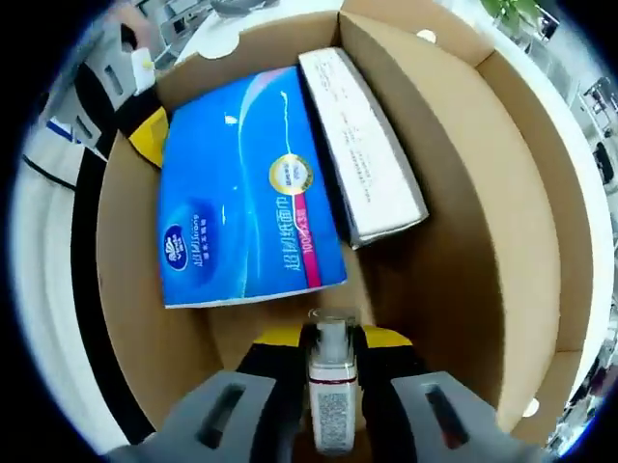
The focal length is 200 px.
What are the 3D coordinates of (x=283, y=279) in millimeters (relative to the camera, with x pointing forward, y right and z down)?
(75, -16, 16)

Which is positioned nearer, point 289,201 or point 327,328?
point 289,201

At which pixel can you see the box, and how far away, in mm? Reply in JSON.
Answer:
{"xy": [454, 222], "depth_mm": 56}

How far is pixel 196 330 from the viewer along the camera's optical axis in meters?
0.112

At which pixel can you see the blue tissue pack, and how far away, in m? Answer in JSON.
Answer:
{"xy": [246, 188], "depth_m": 0.078}

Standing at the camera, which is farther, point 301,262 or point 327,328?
point 327,328

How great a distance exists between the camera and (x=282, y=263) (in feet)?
0.245

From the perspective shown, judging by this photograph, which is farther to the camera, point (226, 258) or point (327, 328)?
point (327, 328)

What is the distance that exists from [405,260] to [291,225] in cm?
6.1

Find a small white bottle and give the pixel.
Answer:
(330,386)

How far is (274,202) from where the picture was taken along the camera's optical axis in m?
0.077

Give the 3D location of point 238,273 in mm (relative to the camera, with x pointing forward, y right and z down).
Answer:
(74, -34, 14)

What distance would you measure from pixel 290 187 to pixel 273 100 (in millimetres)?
55

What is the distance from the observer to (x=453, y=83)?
2.50 inches

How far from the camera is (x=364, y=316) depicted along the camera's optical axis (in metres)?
0.125

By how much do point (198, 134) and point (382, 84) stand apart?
0.097m

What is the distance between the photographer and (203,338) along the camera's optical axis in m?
0.116

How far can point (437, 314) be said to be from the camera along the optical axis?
2.95 inches

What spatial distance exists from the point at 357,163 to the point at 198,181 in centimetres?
7.2

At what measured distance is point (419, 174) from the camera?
0.226ft
